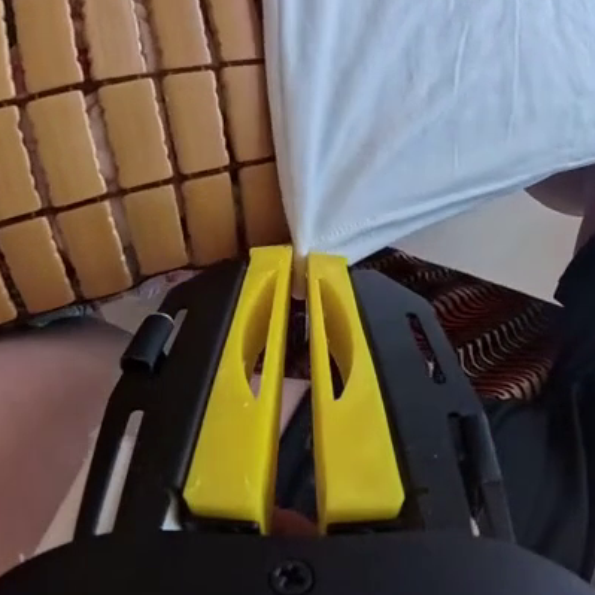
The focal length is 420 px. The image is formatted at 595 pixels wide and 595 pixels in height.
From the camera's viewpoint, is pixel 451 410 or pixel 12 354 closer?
pixel 451 410

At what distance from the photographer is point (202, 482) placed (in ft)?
0.218

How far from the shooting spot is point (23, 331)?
6.22 inches

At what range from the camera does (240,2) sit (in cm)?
14.3

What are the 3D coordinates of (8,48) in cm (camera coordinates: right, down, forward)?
(-10.1, -8.2, 10.8)

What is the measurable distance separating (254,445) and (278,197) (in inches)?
5.03

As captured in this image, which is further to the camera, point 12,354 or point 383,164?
point 383,164

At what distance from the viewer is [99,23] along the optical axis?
0.120 m

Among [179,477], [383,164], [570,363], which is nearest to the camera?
[179,477]

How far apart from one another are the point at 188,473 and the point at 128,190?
0.113 m

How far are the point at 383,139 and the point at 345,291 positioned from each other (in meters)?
0.113

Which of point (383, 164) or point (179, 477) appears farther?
point (383, 164)

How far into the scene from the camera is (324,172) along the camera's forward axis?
0.178 metres

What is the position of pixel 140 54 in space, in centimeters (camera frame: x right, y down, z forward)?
(-5.8, -8.7, 13.1)

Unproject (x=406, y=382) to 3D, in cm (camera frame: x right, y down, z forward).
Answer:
(2.1, 1.7, 8.2)

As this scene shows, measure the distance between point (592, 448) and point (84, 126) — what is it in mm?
347

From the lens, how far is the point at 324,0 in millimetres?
155

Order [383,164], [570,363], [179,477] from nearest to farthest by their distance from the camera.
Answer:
1. [179,477]
2. [383,164]
3. [570,363]

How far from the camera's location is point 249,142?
0.529ft

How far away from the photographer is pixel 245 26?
0.146 m

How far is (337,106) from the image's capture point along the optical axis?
17.1cm

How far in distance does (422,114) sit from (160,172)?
0.132 metres

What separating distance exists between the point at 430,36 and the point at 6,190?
20.8 cm
